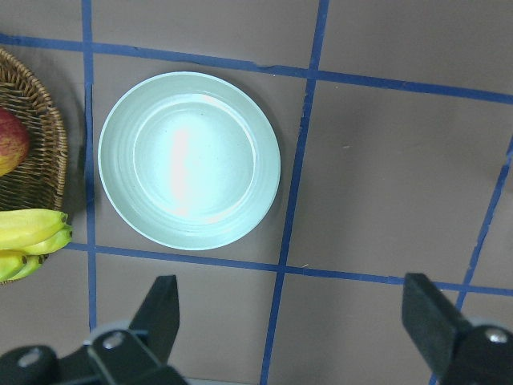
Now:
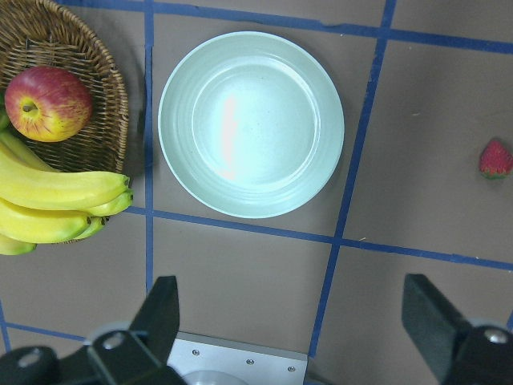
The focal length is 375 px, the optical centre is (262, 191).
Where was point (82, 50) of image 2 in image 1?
[19, 88]
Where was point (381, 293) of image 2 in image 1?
[327, 318]
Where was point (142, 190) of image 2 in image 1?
[83, 226]
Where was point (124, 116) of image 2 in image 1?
[62, 152]
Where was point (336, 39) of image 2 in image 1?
[269, 79]
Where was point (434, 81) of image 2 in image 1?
[360, 117]
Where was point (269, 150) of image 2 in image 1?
[211, 183]
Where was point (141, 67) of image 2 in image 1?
[81, 104]
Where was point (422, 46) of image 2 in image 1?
[347, 85]
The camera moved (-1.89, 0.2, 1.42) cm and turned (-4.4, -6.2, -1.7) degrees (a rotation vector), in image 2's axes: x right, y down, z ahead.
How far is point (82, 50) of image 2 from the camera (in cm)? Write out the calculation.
Match in image 1: (19, 88)
Lens distortion: small
Corrected for the turn = (19, 88) rotated by (4.4, 6.2, 1.7) degrees = (71, 57)
Disparity in x = 71 - 82 = -11 px
Pixels from centre = 71 - 262 = -191 px
Depth = (focal length * move right - pixels from centre * move ahead) / disparity = (375 * (-1.89) - (-191) * 1.42) / (-11) = (-708.75 - (-271.22)) / (-11) = -437.53 / (-11) = 39.8 cm
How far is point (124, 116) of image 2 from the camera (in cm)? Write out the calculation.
Match in image 1: (62, 152)
Lens distortion: small
Corrected for the turn = (62, 152) rotated by (4.4, 6.2, 1.7) degrees = (111, 120)
Disparity in x = 111 - 124 = -13 px
Pixels from centre = 111 - 262 = -151 px
Depth = (focal length * move right - pixels from centre * move ahead) / disparity = (375 * (-1.89) - (-151) * 1.42) / (-13) = (-708.75 - (-214.42)) / (-13) = -494.33 / (-13) = 38.0 cm
